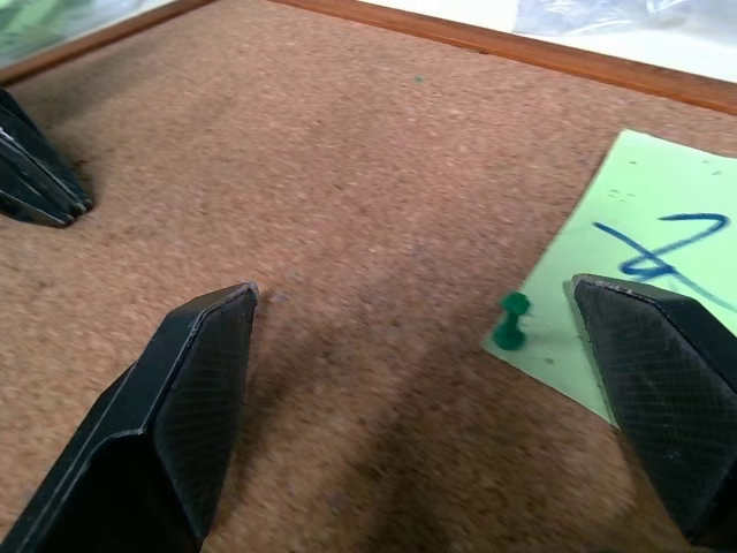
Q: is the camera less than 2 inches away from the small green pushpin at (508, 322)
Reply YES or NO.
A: NO
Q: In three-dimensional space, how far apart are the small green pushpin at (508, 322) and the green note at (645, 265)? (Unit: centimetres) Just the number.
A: 4.0
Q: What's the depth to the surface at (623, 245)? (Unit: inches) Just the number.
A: 4.6
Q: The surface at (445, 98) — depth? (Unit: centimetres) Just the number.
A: 17.6
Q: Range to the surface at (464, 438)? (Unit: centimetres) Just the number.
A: 8.9
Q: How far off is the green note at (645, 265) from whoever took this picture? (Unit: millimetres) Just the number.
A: 112
